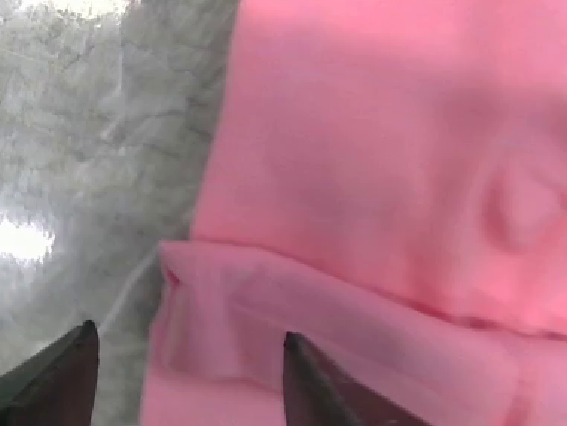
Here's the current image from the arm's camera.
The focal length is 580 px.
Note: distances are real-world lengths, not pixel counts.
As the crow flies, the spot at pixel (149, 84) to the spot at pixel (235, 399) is 10.1 centimeters.
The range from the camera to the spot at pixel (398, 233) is 18.5 centimeters.
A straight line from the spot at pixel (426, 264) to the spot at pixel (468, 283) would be 1.7 centimeters long.
